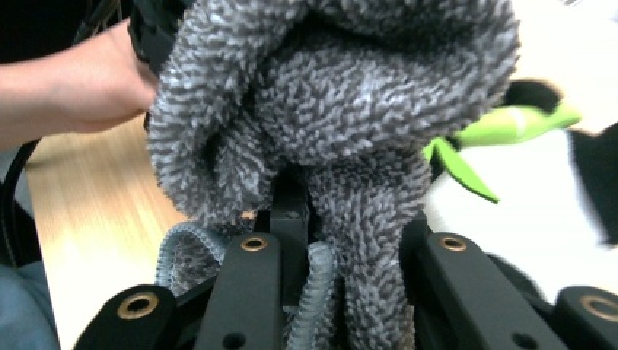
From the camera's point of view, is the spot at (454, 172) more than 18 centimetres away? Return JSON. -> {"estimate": false}
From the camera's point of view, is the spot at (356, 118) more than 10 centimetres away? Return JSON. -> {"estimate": false}
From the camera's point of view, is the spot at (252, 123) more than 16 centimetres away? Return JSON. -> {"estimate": false}
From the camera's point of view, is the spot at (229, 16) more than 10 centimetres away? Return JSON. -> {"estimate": false}
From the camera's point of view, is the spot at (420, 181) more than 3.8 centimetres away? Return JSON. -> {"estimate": true}
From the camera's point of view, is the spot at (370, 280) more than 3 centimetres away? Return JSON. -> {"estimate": true}
